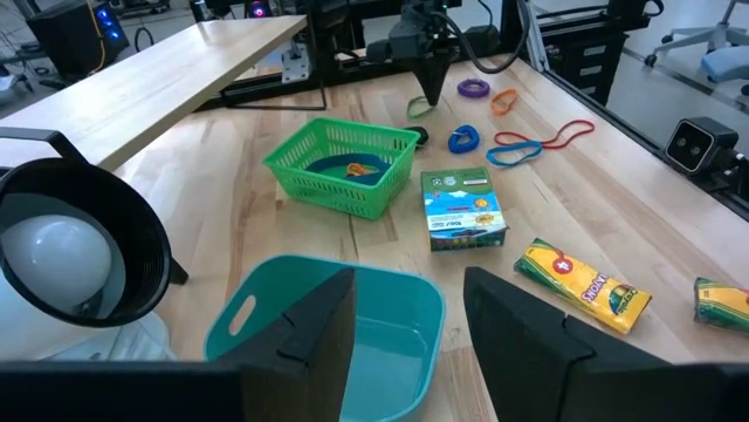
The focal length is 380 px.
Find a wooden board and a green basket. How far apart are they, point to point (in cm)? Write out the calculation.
Wooden board: pixel (121, 107), depth ≈ 37.0 cm
Green basket: pixel (331, 136), depth ≈ 49.5 cm
Offset in the image plane ≈ 19.3 cm
Depth offset = 49.5 - 37.0 = 12.5 cm
Straight-line distance = sqrt(offset in the image plane^2 + depth offset^2) = sqrt(19.3^2 + 12.5^2) = 23.0 cm
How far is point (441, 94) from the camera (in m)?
0.63
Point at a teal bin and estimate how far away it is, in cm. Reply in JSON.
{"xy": [399, 299], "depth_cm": 28.9}
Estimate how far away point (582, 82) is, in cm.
78.7
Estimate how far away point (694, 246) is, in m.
0.33
